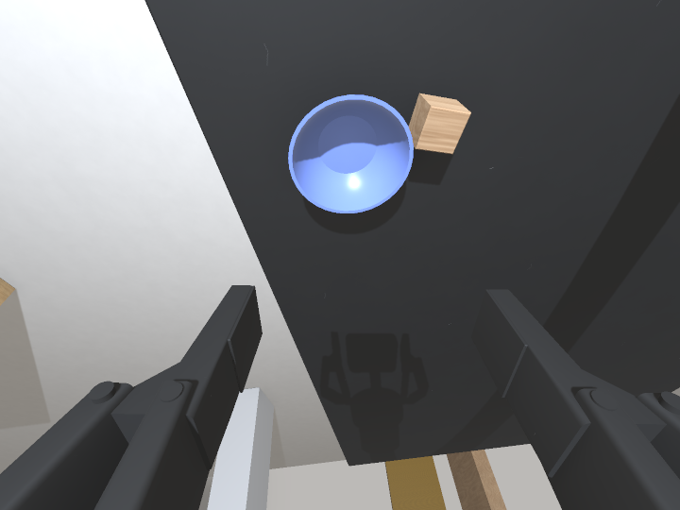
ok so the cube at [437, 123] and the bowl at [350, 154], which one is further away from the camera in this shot The bowl is further.
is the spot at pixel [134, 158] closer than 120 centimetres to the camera Yes
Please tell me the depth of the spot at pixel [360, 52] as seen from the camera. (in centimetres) About 21.3 centimetres from the camera.
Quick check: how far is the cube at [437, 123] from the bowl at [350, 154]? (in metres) That's roughly 0.076 metres.
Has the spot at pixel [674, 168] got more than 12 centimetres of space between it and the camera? Yes
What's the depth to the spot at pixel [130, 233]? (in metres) About 1.098 metres.
